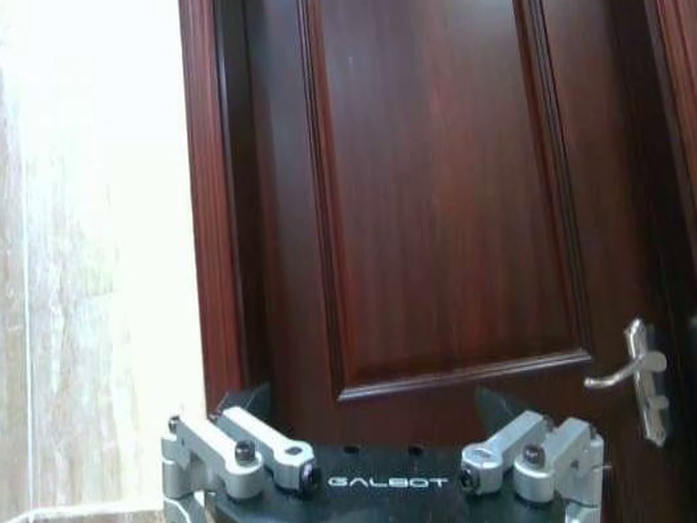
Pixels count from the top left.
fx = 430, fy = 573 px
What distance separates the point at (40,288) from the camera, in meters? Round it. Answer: 0.86 metres.
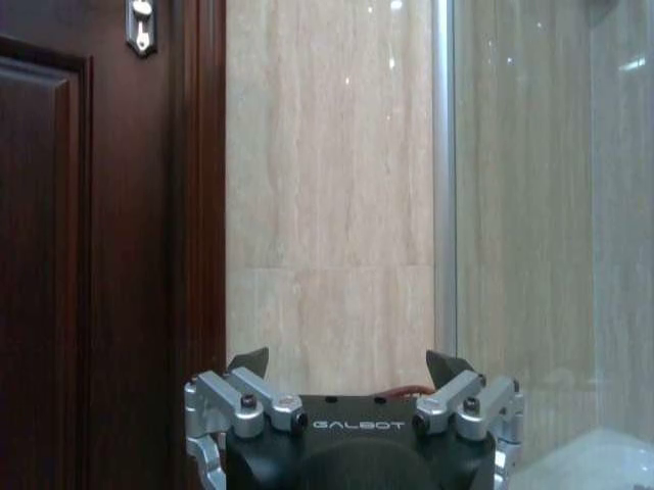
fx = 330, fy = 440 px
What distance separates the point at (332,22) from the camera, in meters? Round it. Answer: 0.68 metres.
